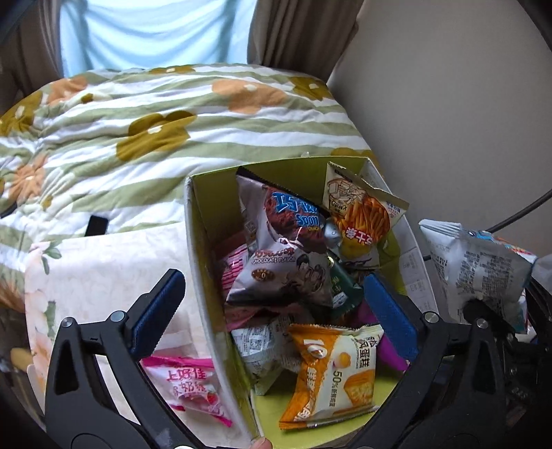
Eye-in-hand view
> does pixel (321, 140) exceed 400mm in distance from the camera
Yes
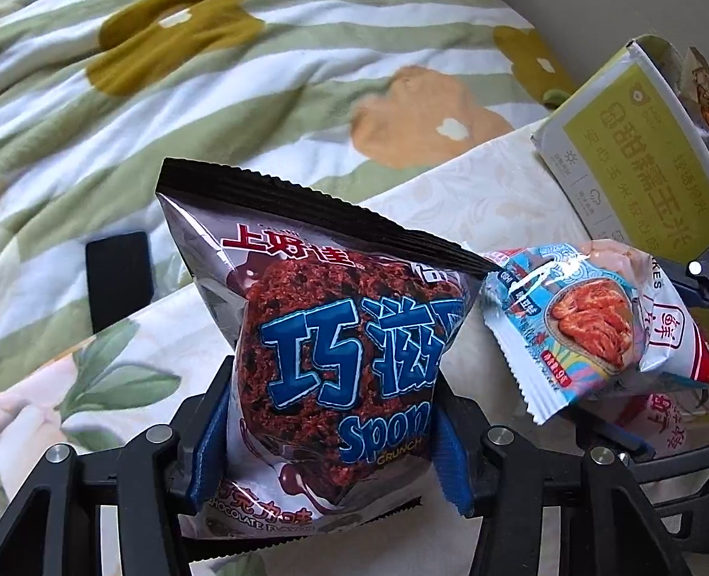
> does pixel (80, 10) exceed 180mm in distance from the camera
Yes
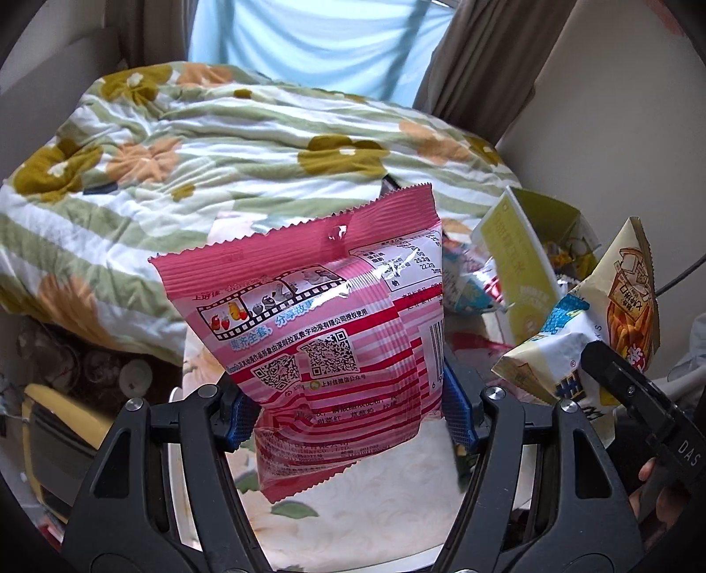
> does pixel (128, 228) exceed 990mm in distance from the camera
No
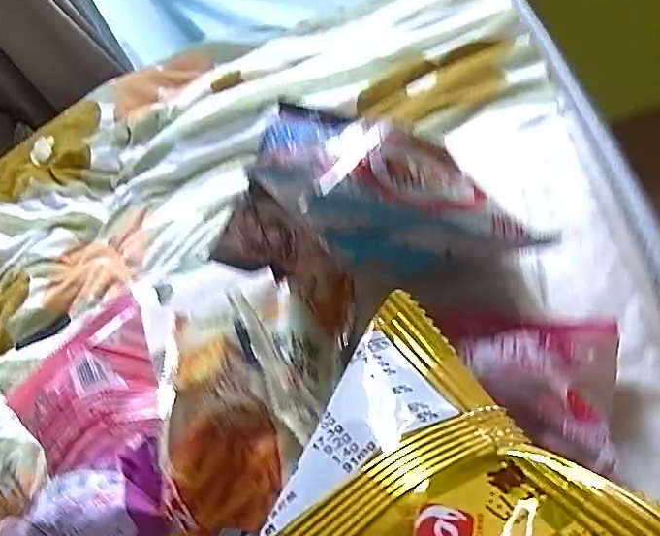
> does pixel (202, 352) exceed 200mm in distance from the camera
Yes
